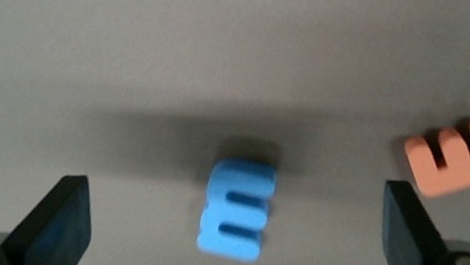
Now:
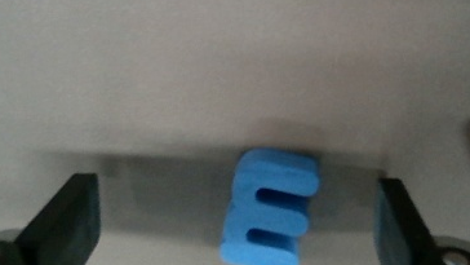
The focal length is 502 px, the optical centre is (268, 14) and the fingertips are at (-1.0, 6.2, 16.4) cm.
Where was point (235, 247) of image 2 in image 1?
[209, 238]
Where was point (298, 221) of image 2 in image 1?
[259, 217]
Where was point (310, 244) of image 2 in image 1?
[268, 235]
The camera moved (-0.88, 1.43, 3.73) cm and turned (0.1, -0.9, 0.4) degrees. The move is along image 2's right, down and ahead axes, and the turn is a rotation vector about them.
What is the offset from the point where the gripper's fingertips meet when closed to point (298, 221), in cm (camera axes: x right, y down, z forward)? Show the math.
Match in image 1: (259, 217)
Lens distortion: small
Without the rotation = (259, 217) rotated by (-0.1, 0.9, -0.4) degrees = (268, 218)
Shift in x = 268 - 298 = -30 px
Pixels from centre = 268 - 268 = 0 px
Depth = (focal length * move right - pixels from centre * move ahead) / shift = (502 * (-0.88) - 0 * 3.73) / (-30) = (-441.76 - 0) / (-30) = -441.76 / (-30) = 14.7 cm
Right of the camera = (x - centre x) * depth / focal length = (298 - 268) * 14.7 / 502 = 0.9 cm
Down from the camera = (y - centre y) * depth / focal length = (221 - 14) * 14.7 / 502 = 6.1 cm
From the fingertips = (right, down, depth) - fingertips = (0.9, 6.1, 14.7) - (-1.0, 6.2, 16.4) = (1.9, -0.1, -1.7) cm
Between the fingers? yes
